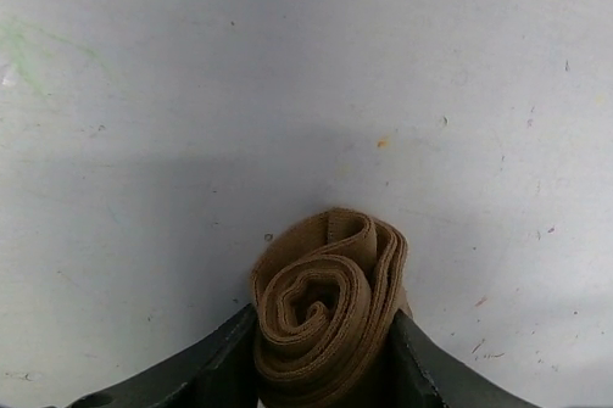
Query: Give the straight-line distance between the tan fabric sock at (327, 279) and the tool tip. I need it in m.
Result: 0.020m
